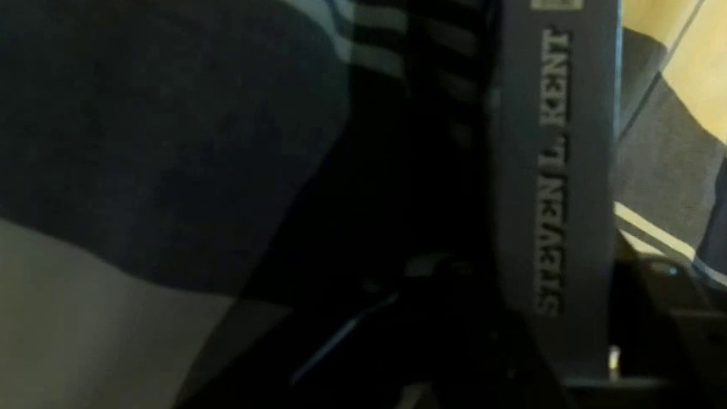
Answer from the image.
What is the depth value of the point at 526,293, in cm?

12.5

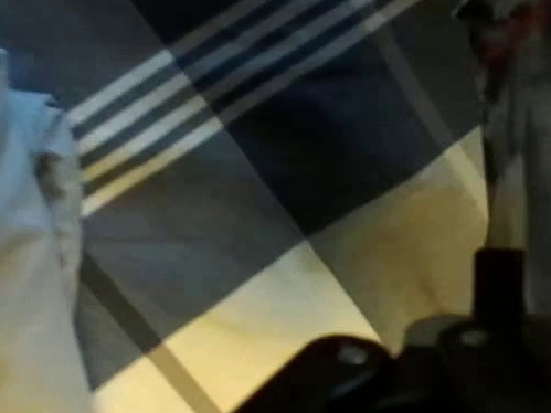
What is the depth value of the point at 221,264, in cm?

35.2

